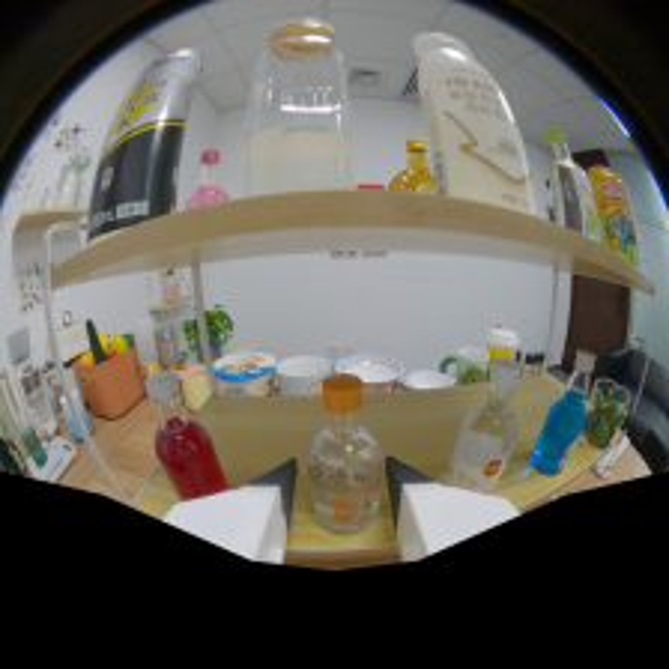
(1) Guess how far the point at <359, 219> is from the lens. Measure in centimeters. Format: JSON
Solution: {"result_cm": 6.7}
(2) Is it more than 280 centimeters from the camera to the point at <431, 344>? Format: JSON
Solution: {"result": false}
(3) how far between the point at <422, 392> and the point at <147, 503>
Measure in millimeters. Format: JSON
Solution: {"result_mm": 303}
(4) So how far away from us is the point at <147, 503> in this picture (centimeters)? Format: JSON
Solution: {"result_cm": 12.2}
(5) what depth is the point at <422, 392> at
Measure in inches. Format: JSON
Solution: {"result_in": 11.6}
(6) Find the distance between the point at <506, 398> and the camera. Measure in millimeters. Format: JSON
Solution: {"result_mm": 117}
